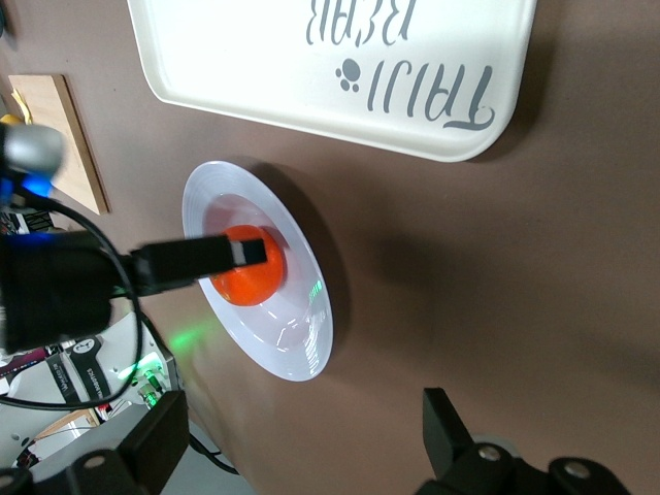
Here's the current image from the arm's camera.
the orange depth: 0.34 m
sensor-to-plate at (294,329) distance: 0.38 m
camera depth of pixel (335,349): 0.38 m
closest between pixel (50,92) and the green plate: not visible
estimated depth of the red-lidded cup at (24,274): not in this picture
